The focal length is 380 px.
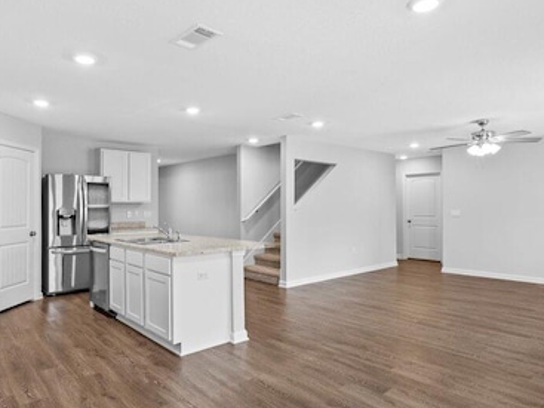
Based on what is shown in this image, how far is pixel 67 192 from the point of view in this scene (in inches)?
211

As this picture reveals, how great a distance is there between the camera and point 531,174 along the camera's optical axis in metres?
7.03

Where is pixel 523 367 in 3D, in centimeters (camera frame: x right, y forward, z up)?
(203, 326, -134)

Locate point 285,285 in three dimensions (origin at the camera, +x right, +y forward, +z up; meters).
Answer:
(0.19, 6.28, -1.36)

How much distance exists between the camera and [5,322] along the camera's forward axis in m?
3.95

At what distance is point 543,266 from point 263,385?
625cm

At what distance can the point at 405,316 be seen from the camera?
4663 mm

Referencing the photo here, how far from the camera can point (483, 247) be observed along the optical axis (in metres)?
7.50

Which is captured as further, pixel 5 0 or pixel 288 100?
pixel 288 100

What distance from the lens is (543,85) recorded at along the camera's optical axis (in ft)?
13.1

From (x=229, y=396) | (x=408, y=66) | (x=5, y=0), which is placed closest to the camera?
(x=5, y=0)

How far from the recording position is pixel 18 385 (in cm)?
256

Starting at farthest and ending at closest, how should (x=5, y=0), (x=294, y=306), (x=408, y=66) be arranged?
(x=294, y=306)
(x=408, y=66)
(x=5, y=0)

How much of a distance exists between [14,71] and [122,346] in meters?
2.63

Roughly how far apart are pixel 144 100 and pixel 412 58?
265 cm

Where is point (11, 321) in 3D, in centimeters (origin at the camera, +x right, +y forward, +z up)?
(-297, 401, -133)

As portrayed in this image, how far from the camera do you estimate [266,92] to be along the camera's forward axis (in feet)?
12.9

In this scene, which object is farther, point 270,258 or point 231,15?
point 270,258

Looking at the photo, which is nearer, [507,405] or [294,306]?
[507,405]

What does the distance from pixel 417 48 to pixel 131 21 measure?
6.67 ft

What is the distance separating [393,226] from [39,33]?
7.86 metres

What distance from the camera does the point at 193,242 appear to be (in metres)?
3.98

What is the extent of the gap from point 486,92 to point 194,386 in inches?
158
